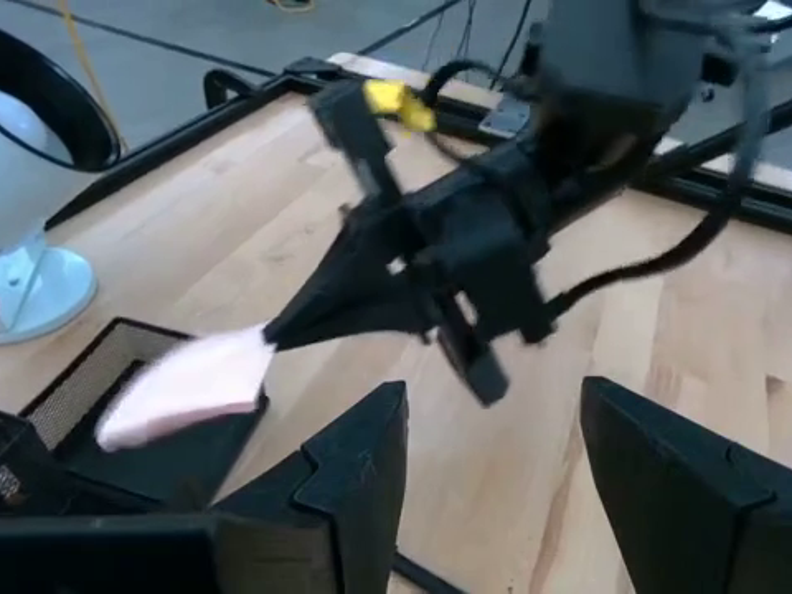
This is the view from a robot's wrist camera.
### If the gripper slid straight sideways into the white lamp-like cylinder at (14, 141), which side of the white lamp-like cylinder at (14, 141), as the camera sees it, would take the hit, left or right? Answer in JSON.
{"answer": "right"}

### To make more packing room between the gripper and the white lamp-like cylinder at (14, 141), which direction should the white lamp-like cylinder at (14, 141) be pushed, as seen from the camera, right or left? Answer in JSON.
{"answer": "left"}

